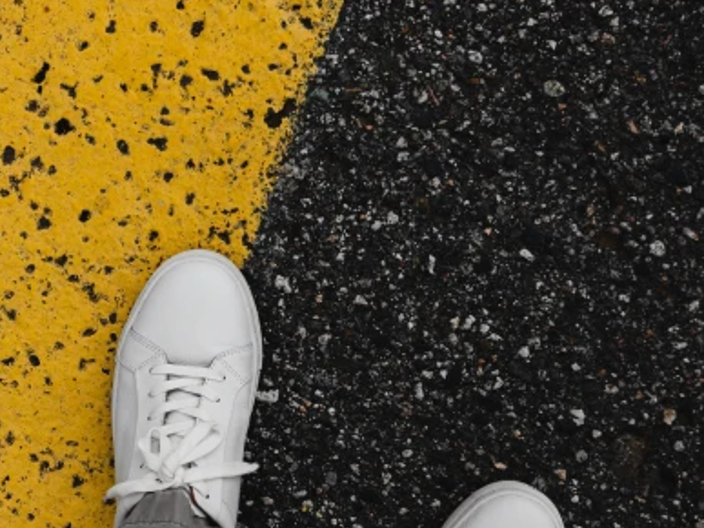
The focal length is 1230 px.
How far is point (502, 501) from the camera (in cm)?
87.4
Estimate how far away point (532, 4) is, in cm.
85.8
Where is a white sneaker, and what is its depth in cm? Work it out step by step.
Location: (186, 388)
Edges: (193, 508), (201, 250)
Span in the image = √((201 - 193)² + (508 - 250)²) = 258 px
Actual span ≈ 18.5 cm
Depth = focal length · actual span / span in the image = 1230 · 18.5 / 258 = 88.2 cm
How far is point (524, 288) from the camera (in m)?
0.871
